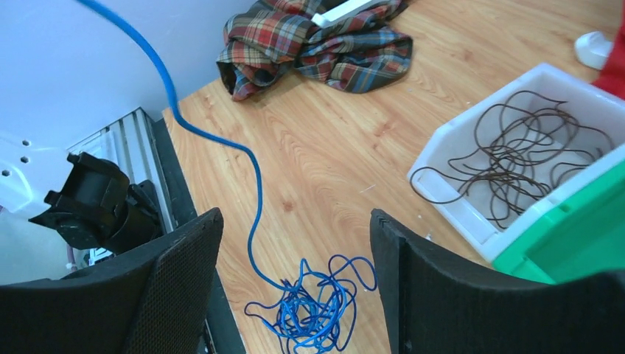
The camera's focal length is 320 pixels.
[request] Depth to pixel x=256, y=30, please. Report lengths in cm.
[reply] It's about 47.9 cm away.
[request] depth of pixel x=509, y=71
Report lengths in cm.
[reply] 43.8 cm or so.
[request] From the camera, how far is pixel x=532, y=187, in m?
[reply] Approximately 0.337 m.
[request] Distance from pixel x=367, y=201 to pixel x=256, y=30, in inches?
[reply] ~12.1 in
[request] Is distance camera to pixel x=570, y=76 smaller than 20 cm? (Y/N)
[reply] N
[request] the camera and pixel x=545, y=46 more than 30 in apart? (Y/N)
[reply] N
